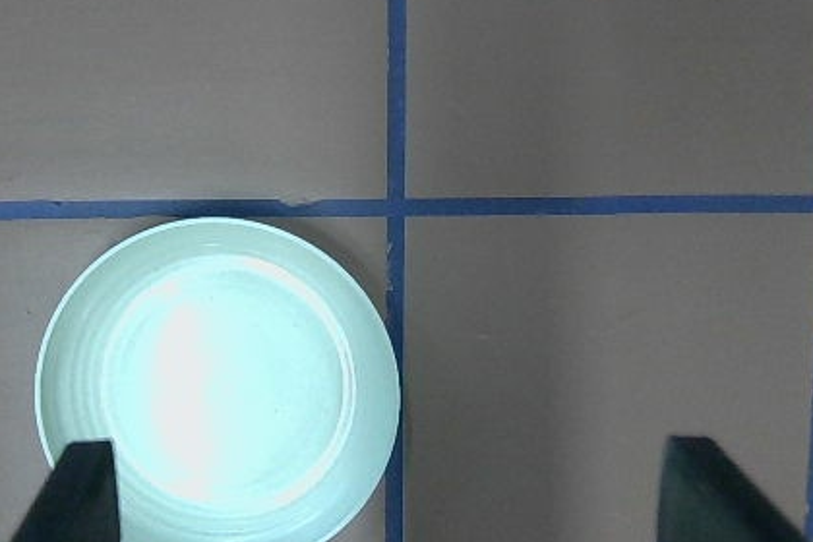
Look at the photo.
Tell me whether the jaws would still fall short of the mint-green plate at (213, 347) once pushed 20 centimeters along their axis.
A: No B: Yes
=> B
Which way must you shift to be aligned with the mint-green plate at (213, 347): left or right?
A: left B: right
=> A
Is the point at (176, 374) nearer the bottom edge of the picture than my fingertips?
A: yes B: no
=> B
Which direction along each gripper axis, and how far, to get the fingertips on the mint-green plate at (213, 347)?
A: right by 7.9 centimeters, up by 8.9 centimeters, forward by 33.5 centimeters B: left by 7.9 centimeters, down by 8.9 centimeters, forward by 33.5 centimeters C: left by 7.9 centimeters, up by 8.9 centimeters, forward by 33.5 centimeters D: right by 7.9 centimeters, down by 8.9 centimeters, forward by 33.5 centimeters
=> B
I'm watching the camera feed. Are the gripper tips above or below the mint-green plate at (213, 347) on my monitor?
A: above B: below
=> B
